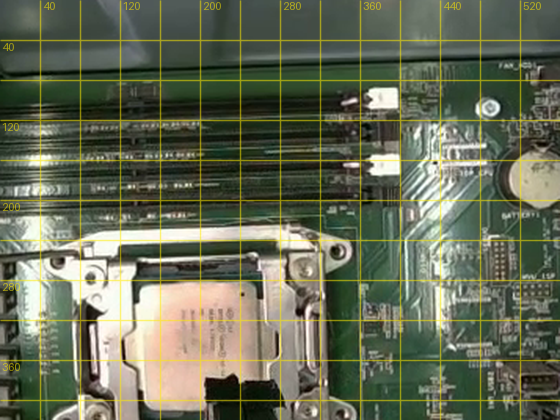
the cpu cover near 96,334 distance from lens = 202 millimetres
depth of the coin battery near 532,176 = 214 millimetres
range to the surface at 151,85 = 202 millimetres
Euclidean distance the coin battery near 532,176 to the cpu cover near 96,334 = 153 millimetres
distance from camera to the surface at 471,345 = 222 millimetres
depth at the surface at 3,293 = 197 millimetres
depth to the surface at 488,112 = 216 millimetres
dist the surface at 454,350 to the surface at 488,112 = 81 millimetres
